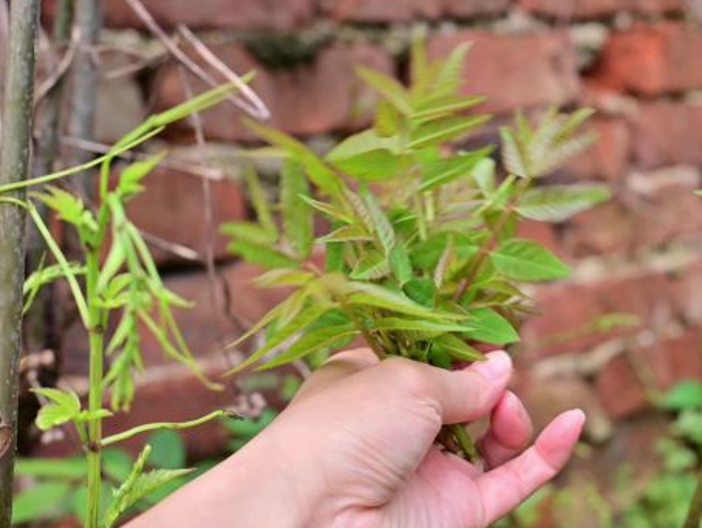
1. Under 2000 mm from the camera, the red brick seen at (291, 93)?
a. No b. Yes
b.
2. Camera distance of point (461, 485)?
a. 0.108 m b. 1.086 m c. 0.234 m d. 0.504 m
b.
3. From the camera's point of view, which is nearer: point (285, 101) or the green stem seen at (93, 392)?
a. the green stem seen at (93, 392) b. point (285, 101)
a.
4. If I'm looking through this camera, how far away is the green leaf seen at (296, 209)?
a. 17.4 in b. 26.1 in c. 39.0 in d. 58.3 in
c.
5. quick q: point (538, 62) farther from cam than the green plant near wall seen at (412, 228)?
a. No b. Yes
b.
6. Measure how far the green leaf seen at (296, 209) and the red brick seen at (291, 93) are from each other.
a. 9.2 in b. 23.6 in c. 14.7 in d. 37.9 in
b.
